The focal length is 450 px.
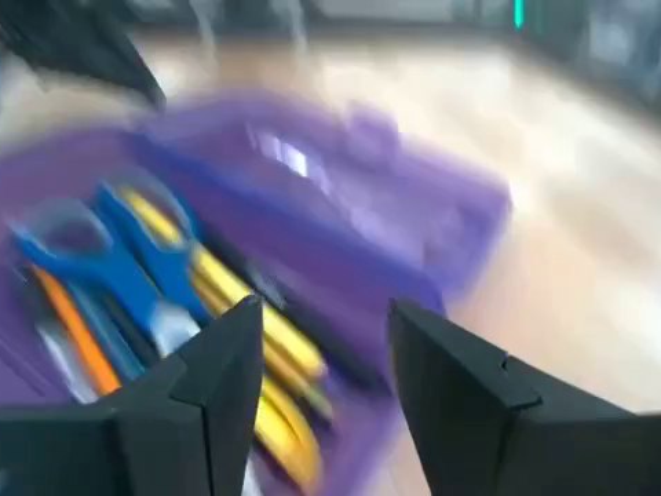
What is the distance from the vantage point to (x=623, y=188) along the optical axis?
0.42 m

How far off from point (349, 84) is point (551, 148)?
21.9 centimetres

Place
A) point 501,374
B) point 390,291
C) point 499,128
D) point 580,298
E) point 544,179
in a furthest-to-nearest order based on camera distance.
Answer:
point 499,128 > point 544,179 > point 580,298 > point 390,291 > point 501,374

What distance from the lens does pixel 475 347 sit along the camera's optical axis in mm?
79

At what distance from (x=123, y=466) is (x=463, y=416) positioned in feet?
0.17

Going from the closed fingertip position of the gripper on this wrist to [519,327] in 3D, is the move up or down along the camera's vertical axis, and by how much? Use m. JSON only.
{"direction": "down", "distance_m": 0.024}

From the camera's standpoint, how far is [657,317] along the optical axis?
0.919 ft

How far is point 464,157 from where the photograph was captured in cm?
40.8

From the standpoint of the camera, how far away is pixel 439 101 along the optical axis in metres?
0.52

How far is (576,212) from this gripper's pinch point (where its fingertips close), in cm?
32.0

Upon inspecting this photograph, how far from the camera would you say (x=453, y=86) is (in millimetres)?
567

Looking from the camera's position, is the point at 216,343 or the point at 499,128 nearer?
the point at 216,343

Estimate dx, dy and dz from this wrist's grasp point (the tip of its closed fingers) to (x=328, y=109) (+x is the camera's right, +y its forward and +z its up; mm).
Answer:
(-2, 329, 154)

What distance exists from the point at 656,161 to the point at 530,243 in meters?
0.27

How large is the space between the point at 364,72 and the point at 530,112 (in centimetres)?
19.9

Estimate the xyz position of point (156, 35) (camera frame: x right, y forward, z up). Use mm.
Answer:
(-196, 483, 240)

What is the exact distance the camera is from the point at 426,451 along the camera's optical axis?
0.286ft

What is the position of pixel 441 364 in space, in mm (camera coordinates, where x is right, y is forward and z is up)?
(19, 79, -20)

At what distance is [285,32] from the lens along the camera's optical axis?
1.778ft

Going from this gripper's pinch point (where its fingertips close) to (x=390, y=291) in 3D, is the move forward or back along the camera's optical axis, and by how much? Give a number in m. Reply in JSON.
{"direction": "forward", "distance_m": 0.123}

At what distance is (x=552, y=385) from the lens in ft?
0.22

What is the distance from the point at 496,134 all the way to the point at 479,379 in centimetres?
44.5

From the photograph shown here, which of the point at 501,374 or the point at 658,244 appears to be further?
the point at 658,244

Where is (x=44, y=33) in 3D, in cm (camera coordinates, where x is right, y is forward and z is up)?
(-17.5, 25.5, 13.1)

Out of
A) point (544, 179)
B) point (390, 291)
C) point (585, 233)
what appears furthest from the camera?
point (544, 179)

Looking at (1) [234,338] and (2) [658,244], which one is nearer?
(1) [234,338]
